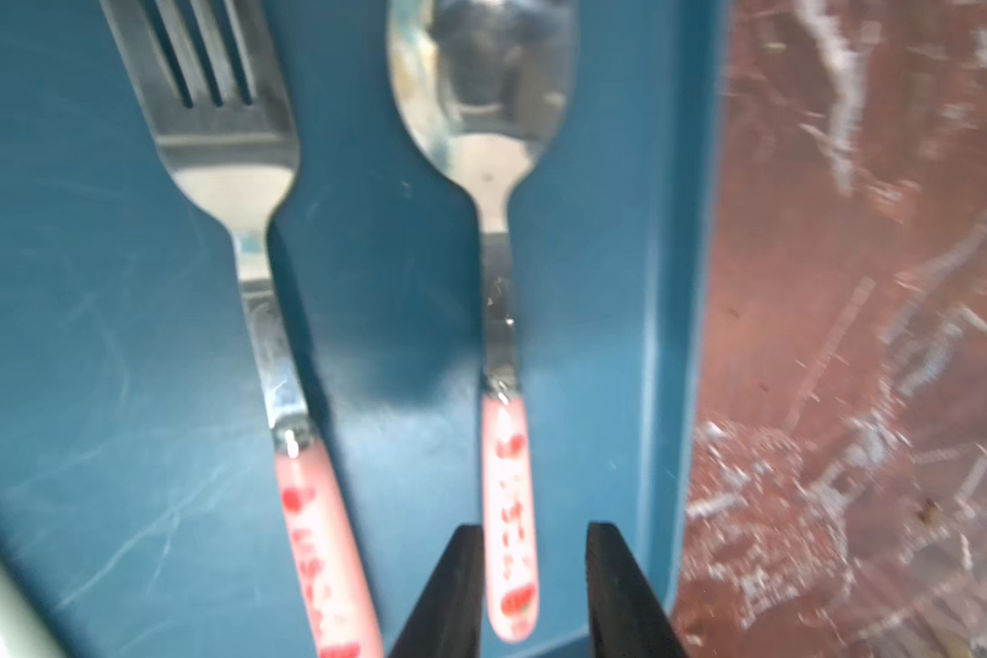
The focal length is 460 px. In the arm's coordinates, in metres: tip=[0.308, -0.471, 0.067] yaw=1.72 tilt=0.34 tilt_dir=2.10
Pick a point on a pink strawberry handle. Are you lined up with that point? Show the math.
Pink strawberry handle: at (508, 463)
Going straight down, the gripper lands at: (505, 463)
Gap right in the image ≈ 0.001 m
Gap up in the image ≈ 0.000 m
Image right, in the arm's axes = (cos(yaw), sin(yaw)) = (cos(1.72), sin(1.72)) = (-0.149, 0.989)
Image up, in the arm's axes = (-sin(yaw), cos(yaw)) = (-0.989, -0.149)
Move = gap right × image right + gap up × image up = 0.001 × (-0.149, 0.989) + 0.000 × (-0.989, -0.149) = (0.000, 0.001) m
New position = tip + move = (0.308, -0.471) + (0.000, 0.001) = (0.308, -0.470) m
Distance to move = √(0.000² + 0.001²) = 0.001 m
Lined up (within 0.02 m)? 0.001 < 0.02, so yes
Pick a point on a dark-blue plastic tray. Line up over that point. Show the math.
Dark-blue plastic tray: at (26, 232)
Going straight down, the gripper lands at: (505, 463)
Gap right in the image ≈ -0.085 m
Gap up in the image ≈ 0.060 m
Image right, in the arm's axes = (cos(yaw), sin(yaw)) = (cos(1.72), sin(1.72)) = (-0.149, 0.989)
Image up, in the arm's axes = (-sin(yaw), cos(yaw)) = (-0.989, -0.149)
Move = gap right × image right + gap up × image up = -0.085 × (-0.149, 0.989) + 0.060 × (-0.989, -0.149) = (-0.047, -0.093) m
New position = tip + move = (0.308, -0.471) + (-0.047, -0.093) = (0.261, -0.564) m
Distance to move = √((-0.047)² + (-0.093)²) = 0.104 m
Lined up before the move (within 0.02 m)? 0.104 ≥ 0.02, so no
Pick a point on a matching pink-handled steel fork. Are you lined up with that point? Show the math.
Matching pink-handled steel fork: at (258, 274)
Going straight down, the gripper lands at: (505, 463)
Gap right in the image ≈ -0.049 m
Gap up in the image ≈ 0.051 m
Image right, in the arm's axes = (cos(yaw), sin(yaw)) = (cos(1.72), sin(1.72)) = (-0.149, 0.989)
Image up, in the arm's axes = (-sin(yaw), cos(yaw)) = (-0.989, -0.149)
Move = gap right × image right + gap up × image up = -0.049 × (-0.149, 0.989) + 0.051 × (-0.989, -0.149) = (-0.043, -0.056) m
New position = tip + move = (0.308, -0.471) + (-0.043, -0.056) = (0.265, -0.527) m
Distance to move = √((-0.043)² + (-0.056)²) = 0.071 m
Lined up (within 0.02 m)? 0.071 ≥ 0.02, so no
